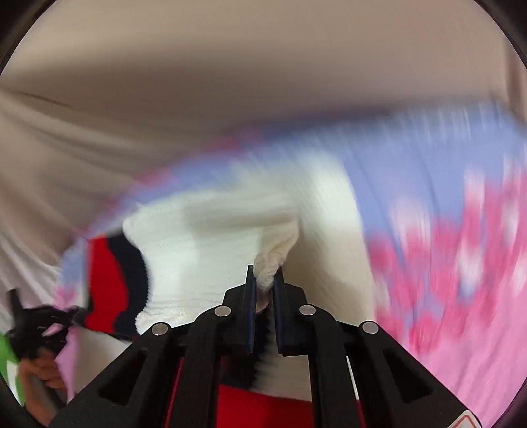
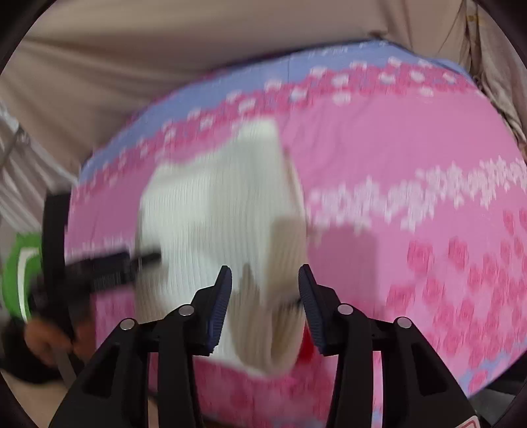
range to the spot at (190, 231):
200 millimetres
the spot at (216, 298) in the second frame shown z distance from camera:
89 millimetres
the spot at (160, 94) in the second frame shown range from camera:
567 millimetres
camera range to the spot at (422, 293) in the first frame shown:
115 millimetres
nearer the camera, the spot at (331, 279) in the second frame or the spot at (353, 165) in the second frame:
the spot at (331, 279) in the second frame
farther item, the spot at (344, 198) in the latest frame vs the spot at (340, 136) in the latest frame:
the spot at (340, 136) in the latest frame
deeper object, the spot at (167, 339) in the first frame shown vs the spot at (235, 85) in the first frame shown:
the spot at (235, 85) in the first frame shown
